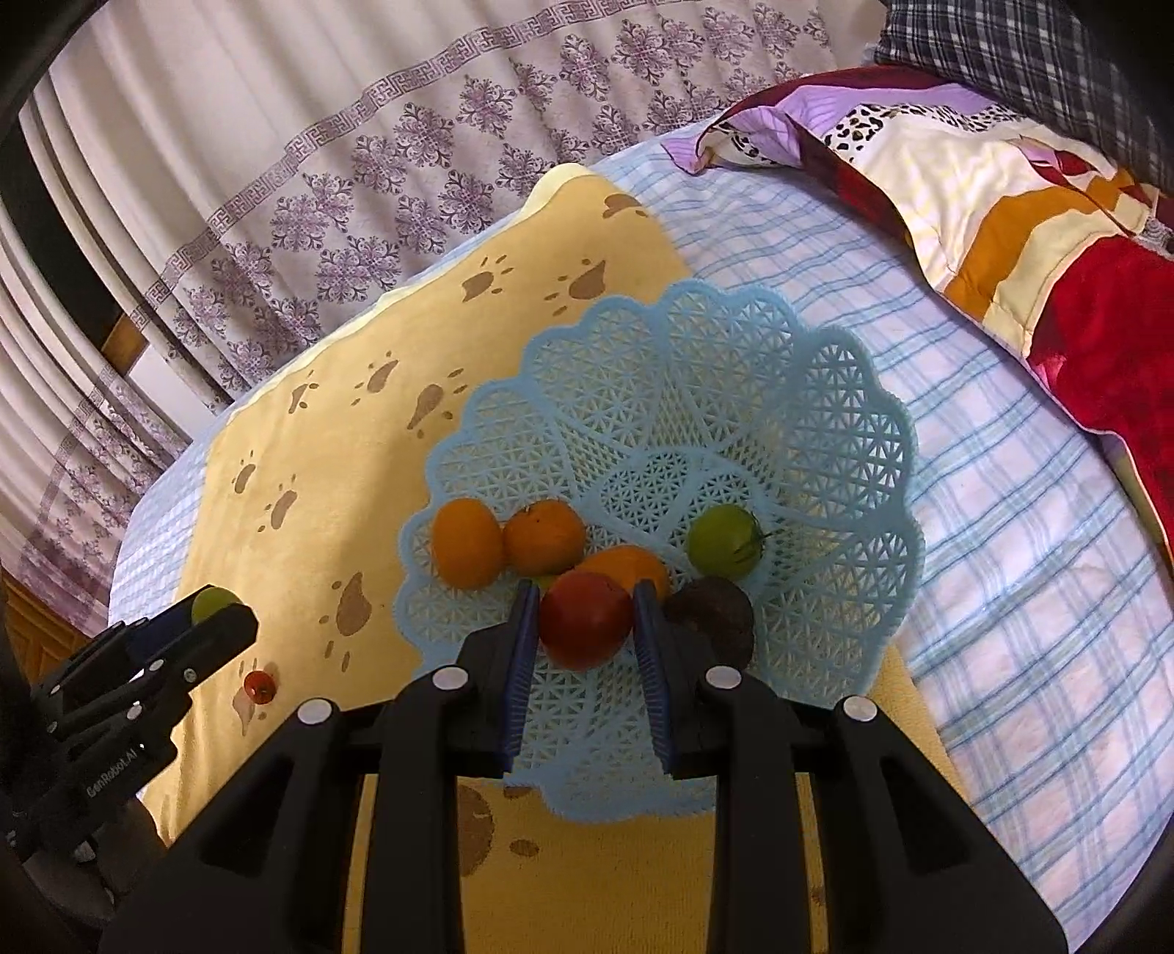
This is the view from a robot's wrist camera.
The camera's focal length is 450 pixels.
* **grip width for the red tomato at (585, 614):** 2.5 centimetres.
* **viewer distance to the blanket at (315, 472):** 37.2 centimetres.
